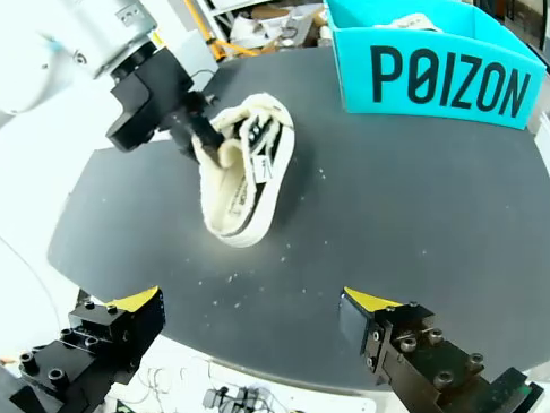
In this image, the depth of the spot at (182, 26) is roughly 1.632 m.
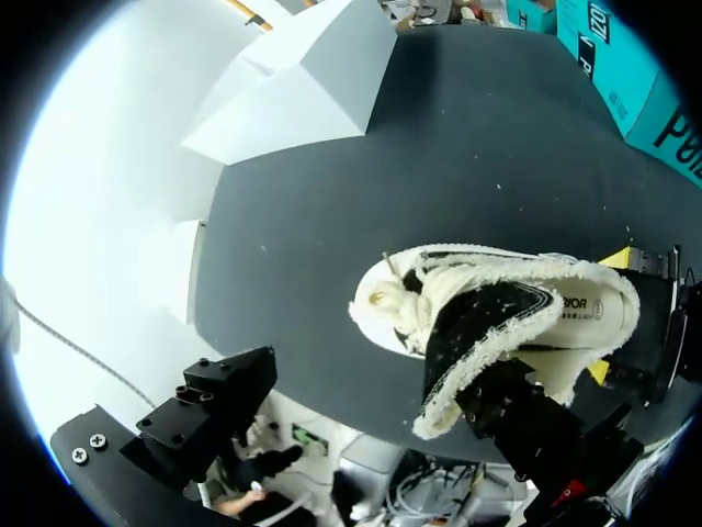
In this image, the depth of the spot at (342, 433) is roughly 1.028 m.
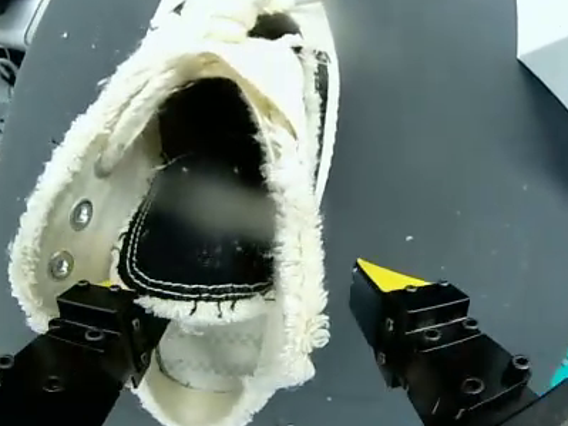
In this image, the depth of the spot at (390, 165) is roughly 0.170 m.
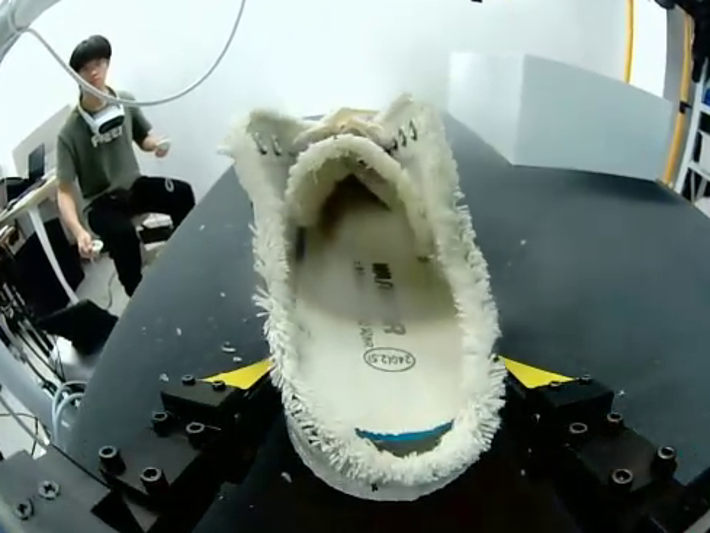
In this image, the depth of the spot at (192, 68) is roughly 1.191 m.
